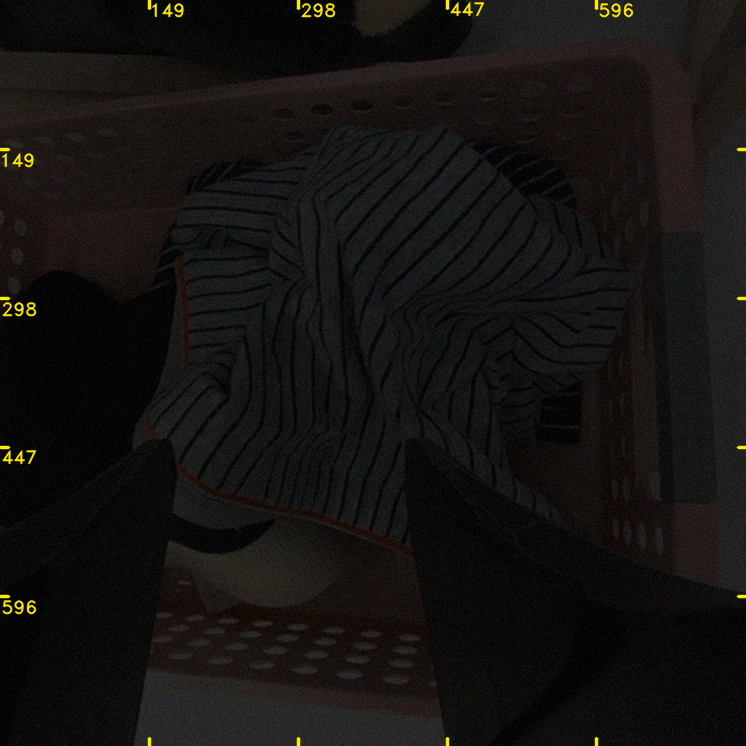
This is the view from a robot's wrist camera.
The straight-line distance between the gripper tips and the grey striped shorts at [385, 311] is 2 inches.
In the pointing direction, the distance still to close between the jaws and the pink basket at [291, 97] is 6 inches.
